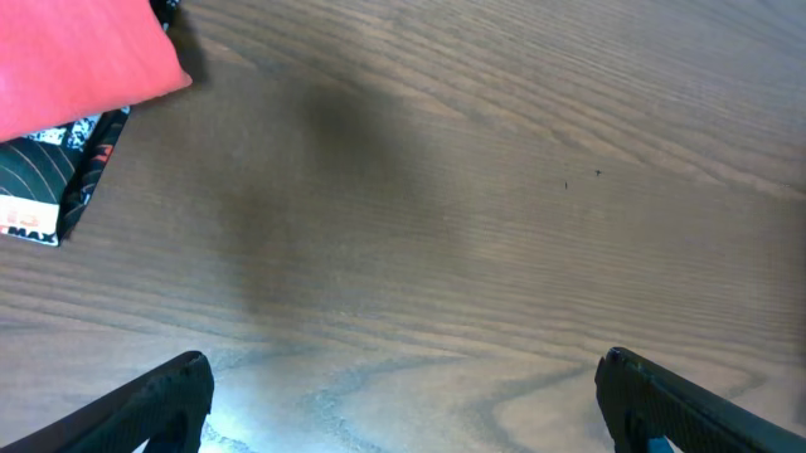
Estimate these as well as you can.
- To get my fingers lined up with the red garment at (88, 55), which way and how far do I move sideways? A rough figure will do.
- Left: 6 in.
